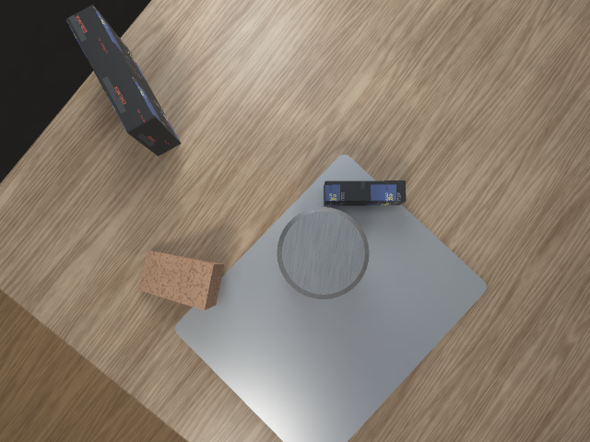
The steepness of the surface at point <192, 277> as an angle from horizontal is 34°.
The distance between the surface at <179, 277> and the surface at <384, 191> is 8.5 in.
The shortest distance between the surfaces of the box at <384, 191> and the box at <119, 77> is 6.3 in.
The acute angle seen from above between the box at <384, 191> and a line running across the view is 0°.
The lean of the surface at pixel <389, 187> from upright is 90°.
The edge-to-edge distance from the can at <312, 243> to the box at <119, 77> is 6.0 in.
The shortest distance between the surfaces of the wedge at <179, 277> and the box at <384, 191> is 4.7 in.
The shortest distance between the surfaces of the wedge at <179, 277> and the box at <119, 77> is 4.0 in.
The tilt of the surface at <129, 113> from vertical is 90°.
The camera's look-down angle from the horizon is 84°.
